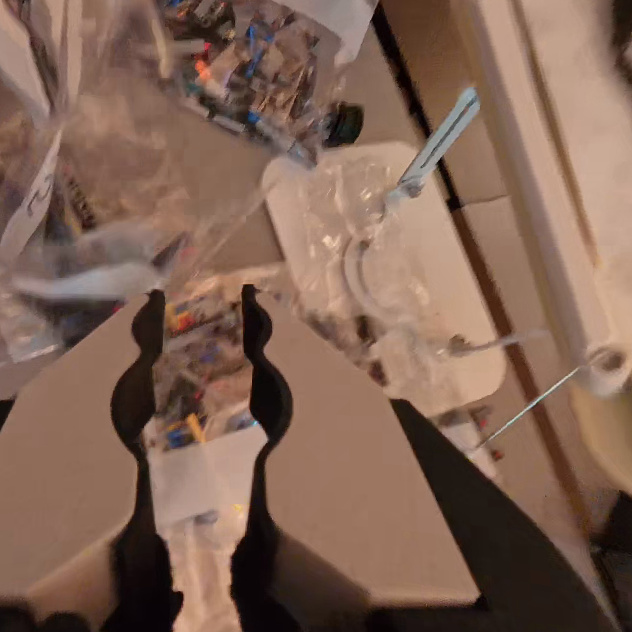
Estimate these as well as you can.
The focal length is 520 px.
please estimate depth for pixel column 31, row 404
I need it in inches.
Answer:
3.2 in.
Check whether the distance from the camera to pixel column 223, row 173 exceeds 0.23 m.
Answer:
Yep.
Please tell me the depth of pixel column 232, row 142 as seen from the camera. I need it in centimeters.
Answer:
40.2 cm.
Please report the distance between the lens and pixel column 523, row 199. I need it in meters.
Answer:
0.281 m.
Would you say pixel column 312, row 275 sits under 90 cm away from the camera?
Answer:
Yep.
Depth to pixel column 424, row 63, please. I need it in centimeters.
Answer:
53.9 cm.
